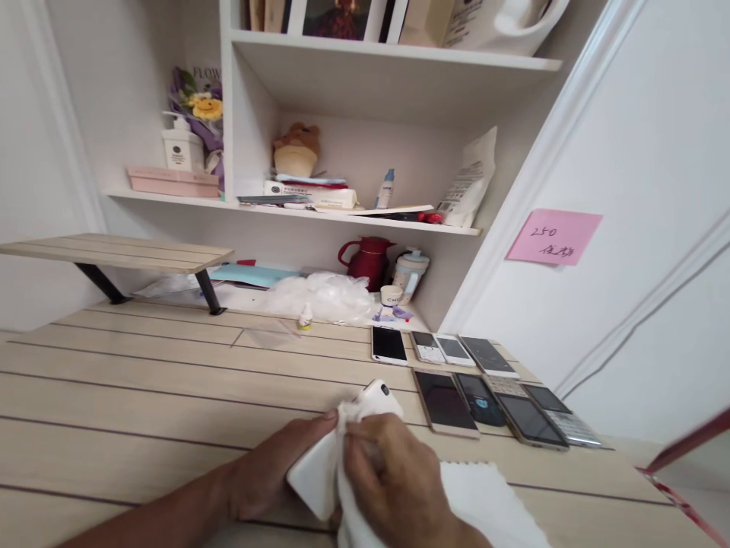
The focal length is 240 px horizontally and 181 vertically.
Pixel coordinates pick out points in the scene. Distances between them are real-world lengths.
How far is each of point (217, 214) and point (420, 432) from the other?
3.576 ft

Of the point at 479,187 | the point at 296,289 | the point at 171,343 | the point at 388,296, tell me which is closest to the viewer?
the point at 171,343

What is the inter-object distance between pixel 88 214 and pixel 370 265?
752 millimetres

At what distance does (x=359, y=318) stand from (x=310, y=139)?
0.678 m

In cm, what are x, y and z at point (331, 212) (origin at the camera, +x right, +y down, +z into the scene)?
(-7.3, -17.6, 51.3)

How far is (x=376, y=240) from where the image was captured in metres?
0.815

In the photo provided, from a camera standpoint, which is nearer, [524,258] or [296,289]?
[524,258]

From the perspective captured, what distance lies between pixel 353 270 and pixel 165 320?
1.869ft

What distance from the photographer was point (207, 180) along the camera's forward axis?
55.9 centimetres

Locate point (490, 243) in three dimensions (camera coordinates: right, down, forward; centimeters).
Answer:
(25.6, -8.6, 54.9)

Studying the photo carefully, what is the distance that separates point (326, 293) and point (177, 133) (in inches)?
27.96

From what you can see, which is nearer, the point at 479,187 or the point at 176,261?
the point at 176,261

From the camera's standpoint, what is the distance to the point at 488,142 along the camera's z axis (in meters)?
0.490

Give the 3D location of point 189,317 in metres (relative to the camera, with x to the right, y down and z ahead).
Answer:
(-0.418, 0.140, 0.521)

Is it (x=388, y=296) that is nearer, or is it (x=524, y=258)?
(x=524, y=258)

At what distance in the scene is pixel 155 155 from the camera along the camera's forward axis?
1.831 feet

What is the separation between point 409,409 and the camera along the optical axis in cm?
40.0

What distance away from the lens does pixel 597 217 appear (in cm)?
55.5

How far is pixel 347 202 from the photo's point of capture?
69.1 centimetres

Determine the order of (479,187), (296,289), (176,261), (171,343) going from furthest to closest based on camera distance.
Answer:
1. (296,289)
2. (479,187)
3. (171,343)
4. (176,261)

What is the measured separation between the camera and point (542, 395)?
0.488 meters

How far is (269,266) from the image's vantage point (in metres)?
0.918

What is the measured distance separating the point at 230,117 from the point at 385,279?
70.7 centimetres
